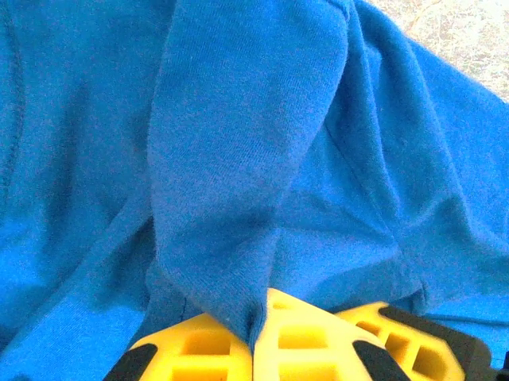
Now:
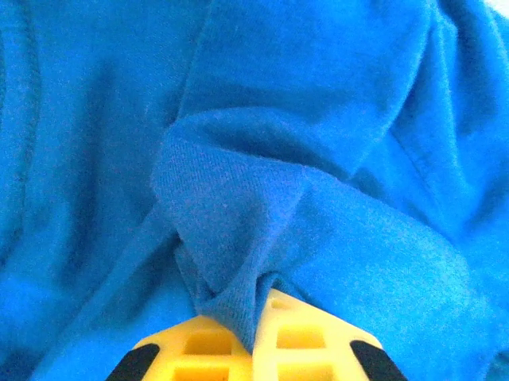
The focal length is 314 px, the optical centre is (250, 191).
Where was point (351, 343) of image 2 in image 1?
on the gripper
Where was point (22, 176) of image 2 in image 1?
[6, 180]
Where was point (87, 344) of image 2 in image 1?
[57, 322]
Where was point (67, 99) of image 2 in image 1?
[47, 116]
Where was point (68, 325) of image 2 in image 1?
[40, 307]
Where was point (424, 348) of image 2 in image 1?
hidden
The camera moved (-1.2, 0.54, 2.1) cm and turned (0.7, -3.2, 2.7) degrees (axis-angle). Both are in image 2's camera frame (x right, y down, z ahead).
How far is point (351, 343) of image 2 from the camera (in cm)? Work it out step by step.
In image 1: it moves with the camera, so can't triangulate
Estimated depth ~ 6.3 cm
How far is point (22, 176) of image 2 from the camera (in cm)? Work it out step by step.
In image 1: (6, 180)
Lens distortion: small
Without the rotation = (6, 180) rotated by (-0.7, 3.2, -2.7) degrees = (33, 195)
Disparity in y = 195 - 176 = 19 px
Pixels from centre = 195 - 191 = 4 px
Depth = (focal length * move down - pixels from centre * move ahead) / disparity = (314 * 0.54 - 4 * 2.1) / 19 = (169.56 - 8.4) / 19 = 161.16 / 19 = 8.5 cm
